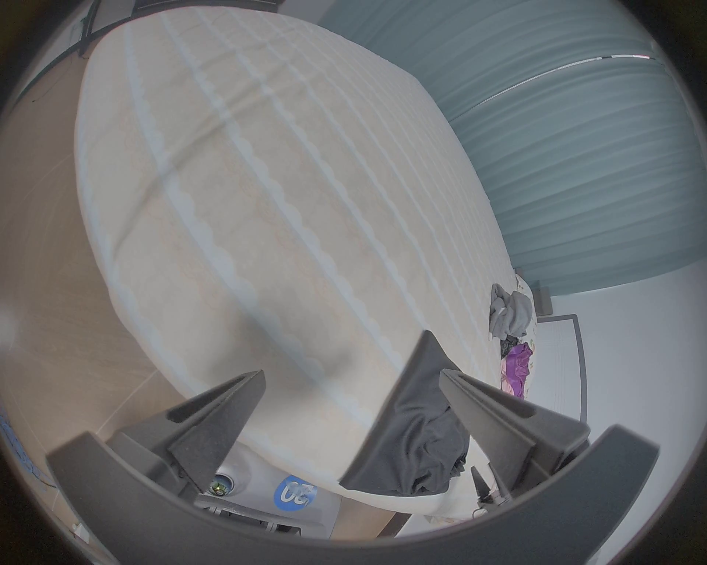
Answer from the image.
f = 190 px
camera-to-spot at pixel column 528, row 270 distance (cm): 131.3
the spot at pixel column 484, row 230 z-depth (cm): 66.7
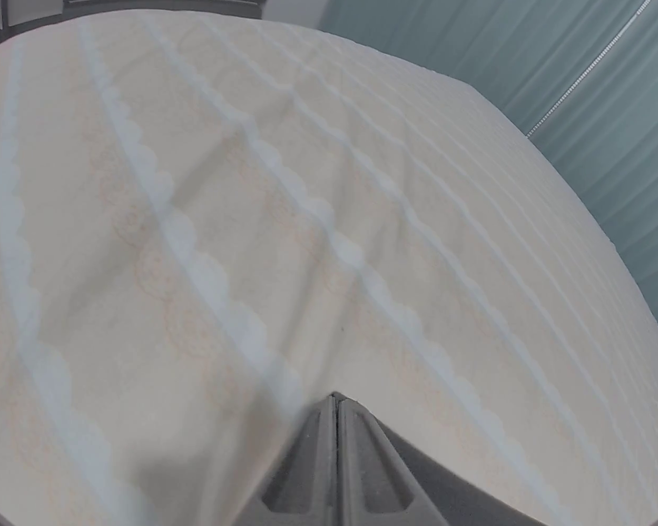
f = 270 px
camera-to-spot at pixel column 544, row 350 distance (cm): 19.2
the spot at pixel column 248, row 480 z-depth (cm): 8.1
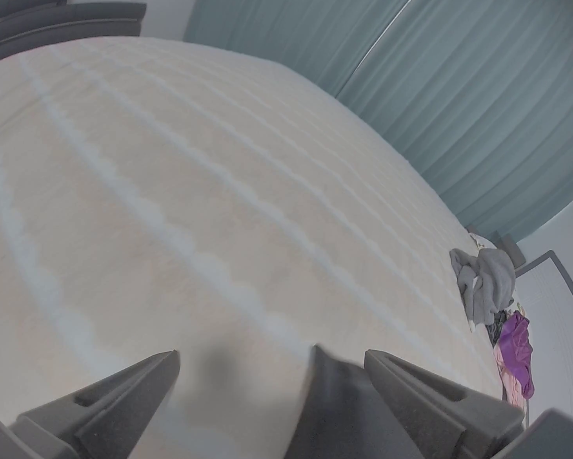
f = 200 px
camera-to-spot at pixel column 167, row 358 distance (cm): 7.0
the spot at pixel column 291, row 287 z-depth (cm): 13.8
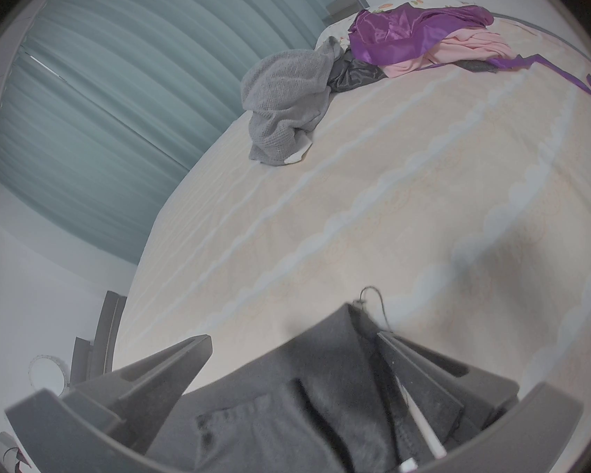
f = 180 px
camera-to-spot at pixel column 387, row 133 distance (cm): 15.7
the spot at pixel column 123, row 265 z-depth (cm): 170.5
